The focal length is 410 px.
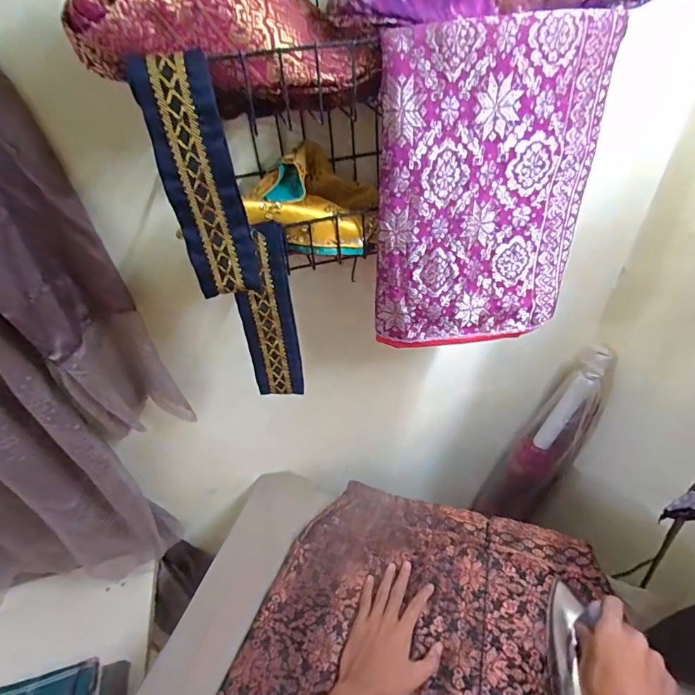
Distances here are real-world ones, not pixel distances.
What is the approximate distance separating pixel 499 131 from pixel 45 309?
0.458 meters

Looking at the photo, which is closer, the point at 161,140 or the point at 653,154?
the point at 161,140

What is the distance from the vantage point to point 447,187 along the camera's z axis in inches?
14.77

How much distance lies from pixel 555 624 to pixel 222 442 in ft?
1.785

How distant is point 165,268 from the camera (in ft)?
1.517

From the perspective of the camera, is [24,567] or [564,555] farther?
[24,567]

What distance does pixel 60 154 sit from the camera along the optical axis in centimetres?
37.7

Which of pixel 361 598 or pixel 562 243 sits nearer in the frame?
pixel 562 243

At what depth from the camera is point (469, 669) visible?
508 mm

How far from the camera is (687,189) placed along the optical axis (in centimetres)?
57.1

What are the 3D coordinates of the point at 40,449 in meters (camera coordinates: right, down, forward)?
(-0.388, 0.129, 0.524)

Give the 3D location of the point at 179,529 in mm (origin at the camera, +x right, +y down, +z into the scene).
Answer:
(-302, 326, 744)

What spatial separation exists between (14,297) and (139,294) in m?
0.112

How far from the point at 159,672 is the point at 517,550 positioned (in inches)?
19.80

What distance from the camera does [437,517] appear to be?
64.9 cm

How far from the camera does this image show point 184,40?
0.282 meters

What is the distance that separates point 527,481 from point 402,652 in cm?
47.5

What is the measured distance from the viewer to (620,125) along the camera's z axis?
60.0 cm

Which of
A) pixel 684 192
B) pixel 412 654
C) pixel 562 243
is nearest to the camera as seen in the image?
pixel 562 243

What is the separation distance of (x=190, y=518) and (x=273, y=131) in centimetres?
65.3

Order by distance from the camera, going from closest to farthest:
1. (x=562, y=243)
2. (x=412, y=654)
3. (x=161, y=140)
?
(x=161, y=140)
(x=562, y=243)
(x=412, y=654)

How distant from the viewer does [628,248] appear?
666 mm

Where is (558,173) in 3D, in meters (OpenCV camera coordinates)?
(0.200, -0.166, 0.394)
